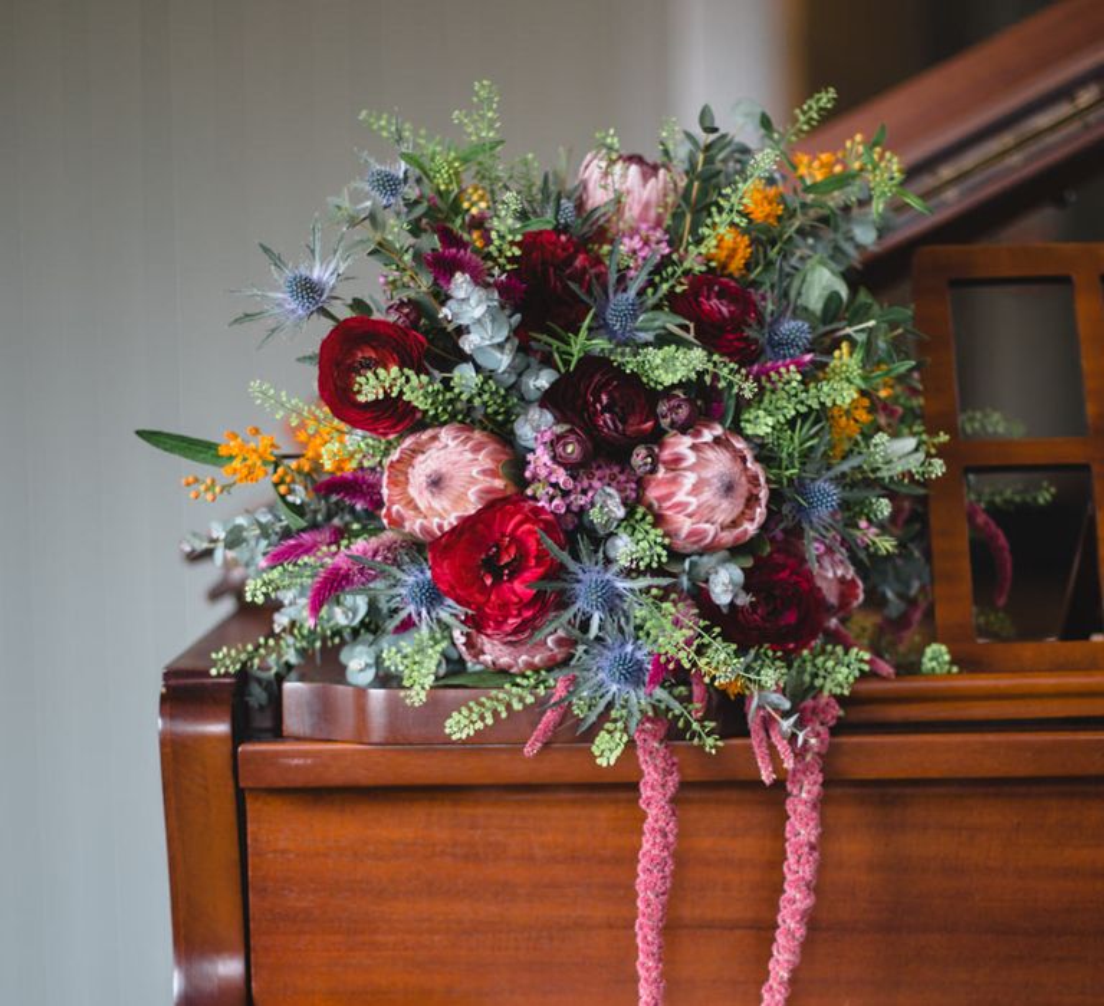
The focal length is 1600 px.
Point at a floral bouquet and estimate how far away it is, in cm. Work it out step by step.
Location: (592, 449)
Opposite edges: (370, 118), (815, 851)
Size in the image = sqrt((815 - 370)^2 + (851 - 118)^2) = 858 px
Actual size ≈ 52.6 cm
Distance = focal length * actual size / size in the image = 1600 * 52.6 / 858 = 98.1 cm
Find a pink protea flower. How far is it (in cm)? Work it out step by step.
Location: (443, 479)
Opposite edges: (381, 515), (508, 444)
Size in the image = sqrt((508 - 381)^2 + (515 - 444)^2) = 145 px
Actual size ≈ 8.5 cm
Distance = focal length * actual size / size in the image = 1600 * 8.5 / 145 = 93.8 cm
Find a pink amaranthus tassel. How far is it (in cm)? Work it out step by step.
Location: (799, 845)
Opposite edges: (779, 1003), (820, 696)
Size in the image = sqrt((820 - 779)^2 + (1003 - 696)^2) = 310 px
Actual size ≈ 18.6 cm
Distance = focal length * actual size / size in the image = 1600 * 18.6 / 310 = 96.0 cm
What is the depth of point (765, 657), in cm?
96.8
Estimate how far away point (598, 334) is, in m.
0.976
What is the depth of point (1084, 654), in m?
1.088
